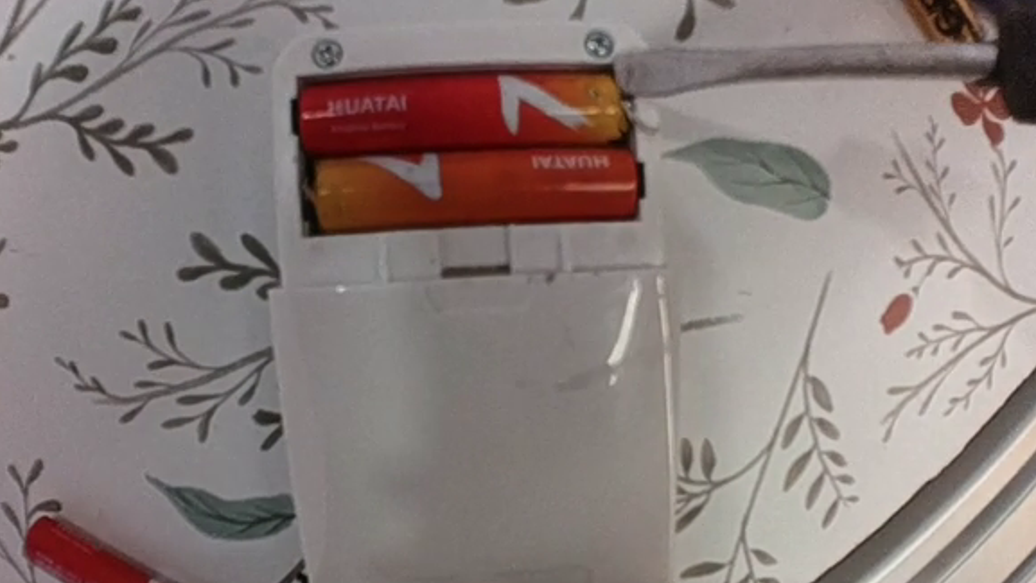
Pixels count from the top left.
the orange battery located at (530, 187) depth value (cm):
8
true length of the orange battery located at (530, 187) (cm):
4
